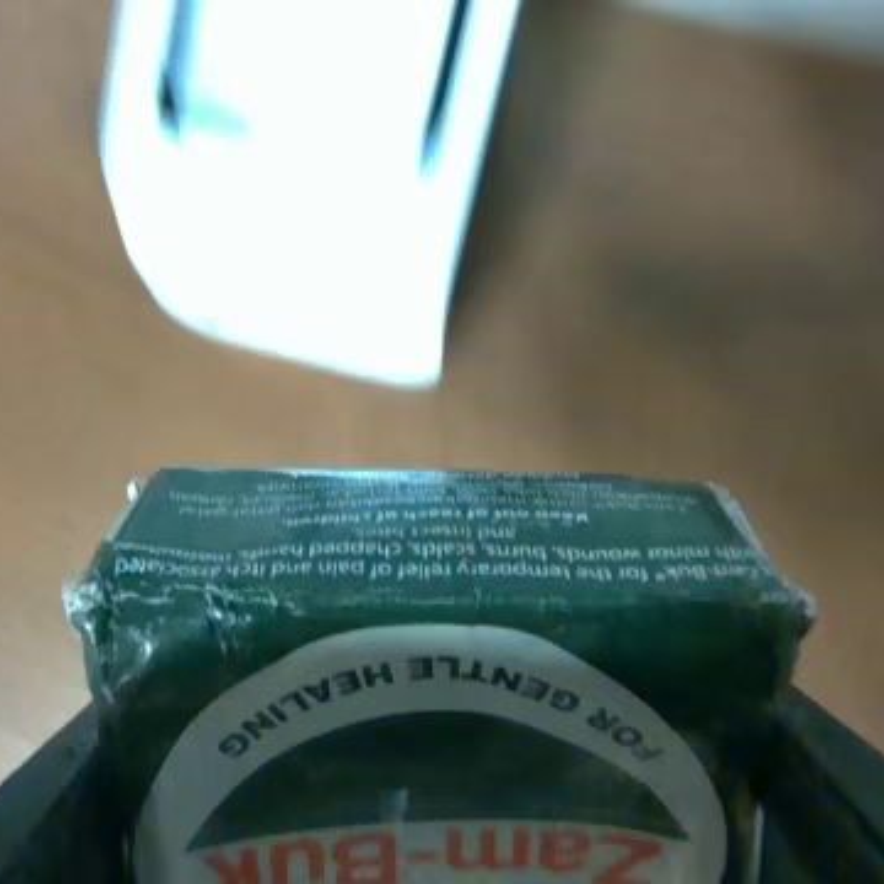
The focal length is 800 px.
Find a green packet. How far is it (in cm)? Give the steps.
Pixel: (440, 671)
Endpoints: (89, 676), (789, 676)
Apparent span = 789 - 89 = 700 px
Physical span ≈ 6.1 cm
Depth = focal length · physical span / apparent span = 800 · 6.1 / 700 = 7.0 cm
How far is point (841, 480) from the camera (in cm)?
22.2
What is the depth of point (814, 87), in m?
0.235
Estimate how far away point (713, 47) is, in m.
0.238
